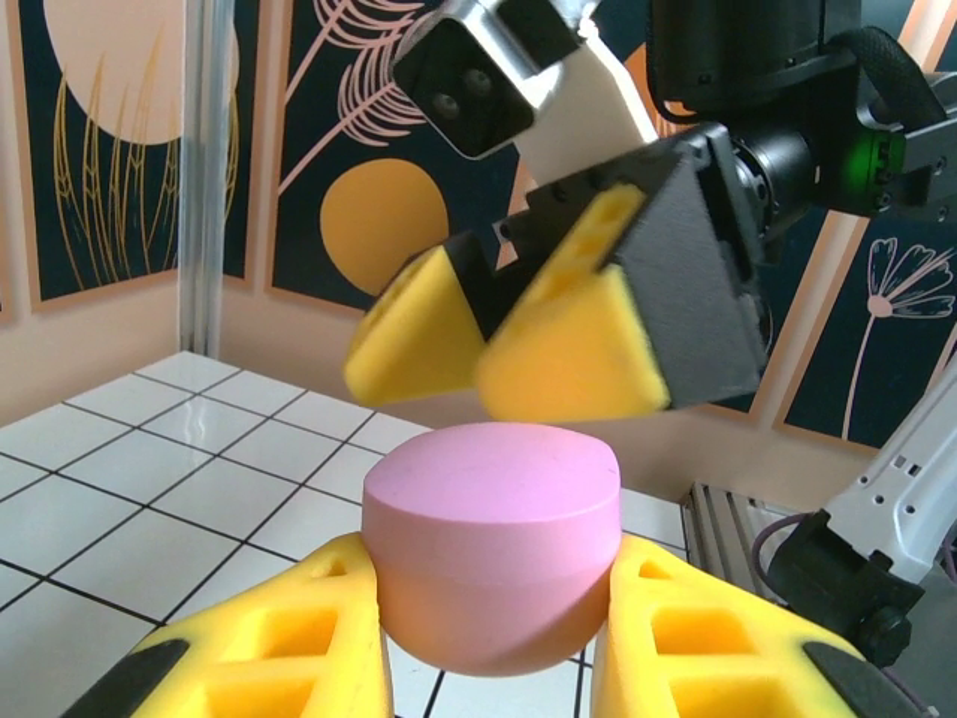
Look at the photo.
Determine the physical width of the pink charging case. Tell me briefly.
The span of the pink charging case from edge to edge is 1.4 inches.

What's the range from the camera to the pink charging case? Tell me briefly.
The depth of the pink charging case is 2.9 inches.

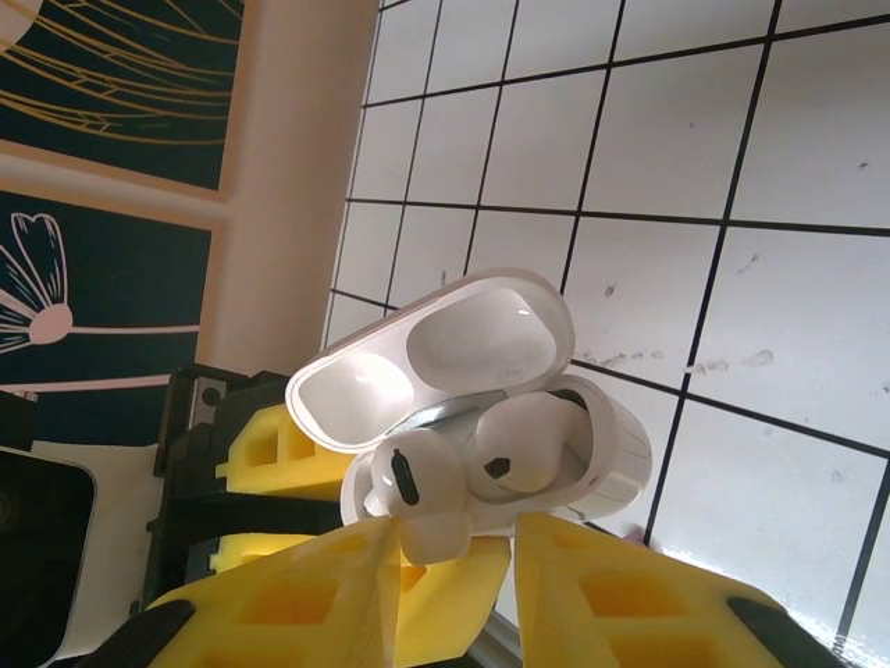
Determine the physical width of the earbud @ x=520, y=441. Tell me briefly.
The span of the earbud @ x=520, y=441 from edge to edge is 1.0 inches.

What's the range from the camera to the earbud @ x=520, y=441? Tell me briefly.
The depth of the earbud @ x=520, y=441 is 3.9 inches.

